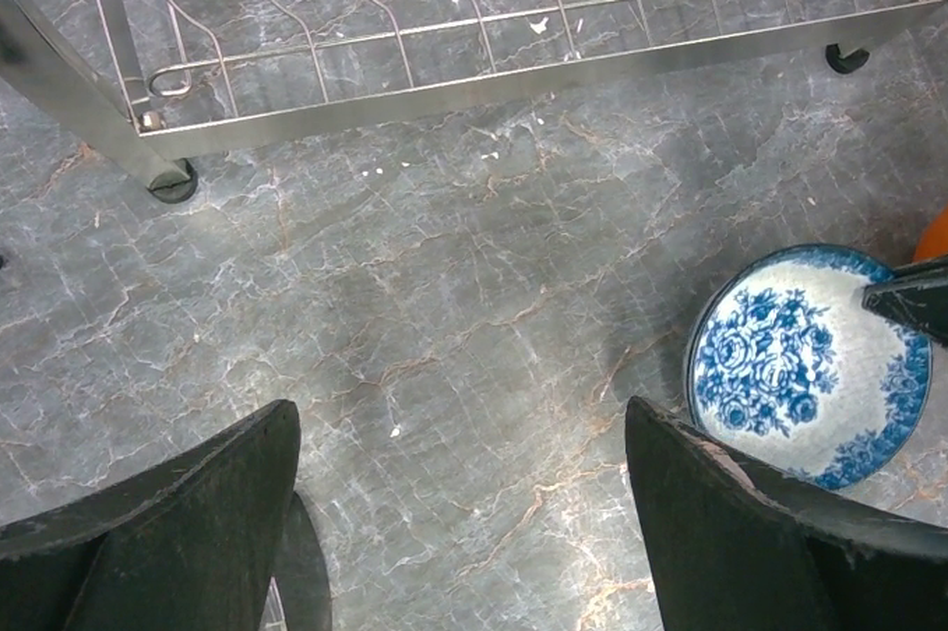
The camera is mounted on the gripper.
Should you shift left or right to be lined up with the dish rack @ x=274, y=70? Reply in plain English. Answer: That's left.
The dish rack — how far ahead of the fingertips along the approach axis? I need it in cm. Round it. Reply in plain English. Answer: Something like 21 centimeters.
